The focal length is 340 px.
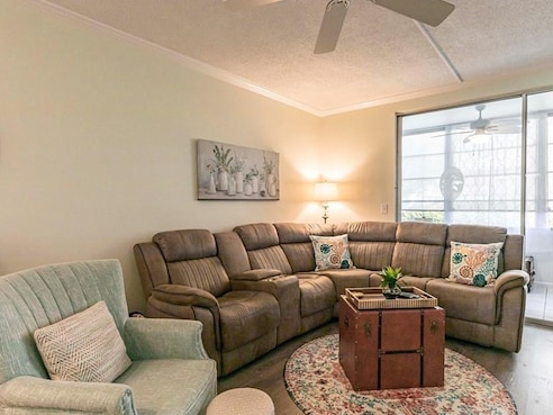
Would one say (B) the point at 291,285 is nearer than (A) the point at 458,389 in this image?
No

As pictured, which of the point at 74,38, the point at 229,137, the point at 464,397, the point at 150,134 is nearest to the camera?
the point at 464,397

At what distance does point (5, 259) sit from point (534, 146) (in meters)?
4.74

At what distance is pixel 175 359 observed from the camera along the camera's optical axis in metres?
1.78

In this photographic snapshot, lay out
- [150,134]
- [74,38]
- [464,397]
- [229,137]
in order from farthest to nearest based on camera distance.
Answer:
[229,137] → [150,134] → [74,38] → [464,397]

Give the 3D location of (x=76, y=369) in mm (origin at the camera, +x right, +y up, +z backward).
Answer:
(-830, -679, -1440)

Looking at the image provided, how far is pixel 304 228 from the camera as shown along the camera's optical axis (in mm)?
4169

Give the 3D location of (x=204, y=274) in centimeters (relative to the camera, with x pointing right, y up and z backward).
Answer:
(-63, -60, -299)

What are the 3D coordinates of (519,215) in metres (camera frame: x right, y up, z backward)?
(2.67, -0.09, -3.52)

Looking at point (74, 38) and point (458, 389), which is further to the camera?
point (74, 38)

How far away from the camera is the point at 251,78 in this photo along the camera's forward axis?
3730 millimetres

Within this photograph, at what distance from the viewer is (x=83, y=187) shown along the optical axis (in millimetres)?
2618

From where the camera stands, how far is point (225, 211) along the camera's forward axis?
3699 mm

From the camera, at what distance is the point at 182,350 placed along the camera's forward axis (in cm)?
179

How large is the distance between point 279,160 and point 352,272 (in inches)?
66.8

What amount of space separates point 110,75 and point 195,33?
2.46 ft

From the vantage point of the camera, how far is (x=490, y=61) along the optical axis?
3.19 meters

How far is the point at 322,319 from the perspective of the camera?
3.31 m

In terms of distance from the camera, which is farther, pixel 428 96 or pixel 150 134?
pixel 428 96

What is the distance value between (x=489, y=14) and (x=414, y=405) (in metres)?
2.72

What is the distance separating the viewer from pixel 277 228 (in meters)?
3.97

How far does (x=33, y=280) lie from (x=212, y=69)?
8.48 feet

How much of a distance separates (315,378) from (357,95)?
336 centimetres
